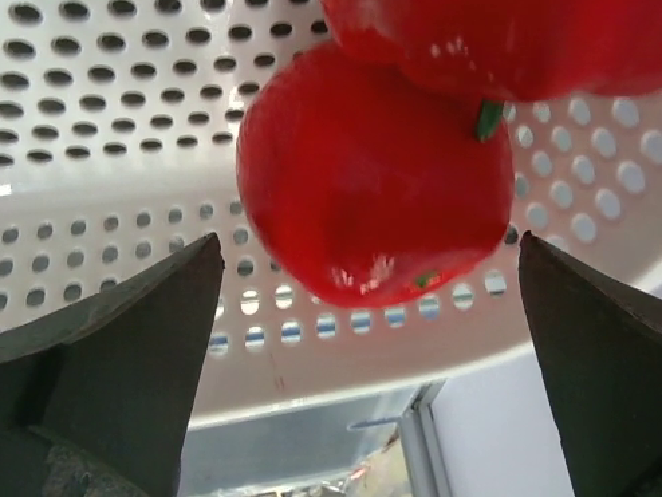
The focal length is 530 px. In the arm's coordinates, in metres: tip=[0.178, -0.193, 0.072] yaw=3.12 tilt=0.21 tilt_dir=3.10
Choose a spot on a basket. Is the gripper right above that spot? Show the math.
Basket: at (123, 22)
Spot straight below the gripper: (368, 249)
Offset right in the image ~ -0.056 m
Offset up in the image ~ 0.046 m
Image right, in the arm's axes = (cos(yaw), sin(yaw)) = (cos(3.12), sin(3.12)) = (-1.000, 0.022)
Image up, in the arm's axes = (-sin(yaw), cos(yaw)) = (-0.022, -1.000)
Move = offset right * image right + offset up * image up = -0.056 * (-1.000, 0.022) + 0.046 * (-0.022, -1.000) = (0.055, -0.047) m
Target = tip + move = (0.178, -0.193) + (0.055, -0.047) = (0.233, -0.240) m
Distance to move = sqrt(0.055**2 + (-0.047)**2) = 0.072 m
Lined up (within 0.02 m)? 0.072 >= 0.02, so no
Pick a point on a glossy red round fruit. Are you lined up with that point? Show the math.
Glossy red round fruit: at (373, 194)
Spot straight below the gripper: (368, 249)
Offset right in the image ~ 0.000 m
Offset up in the image ~ 0.033 m
Image right, in the arm's axes = (cos(yaw), sin(yaw)) = (cos(3.12), sin(3.12)) = (-1.000, 0.022)
Image up, in the arm's axes = (-sin(yaw), cos(yaw)) = (-0.022, -1.000)
Move = offset right * image right + offset up * image up = 0.000 * (-1.000, 0.022) + 0.033 * (-0.022, -1.000) = (-0.001, -0.033) m
Target = tip + move = (0.178, -0.193) + (-0.001, -0.033) = (0.177, -0.226) m
Distance to move = sqrt((-0.001)**2 + (-0.033)**2) = 0.033 m
Lined up (within 0.02 m)? 0.033 >= 0.02, so no
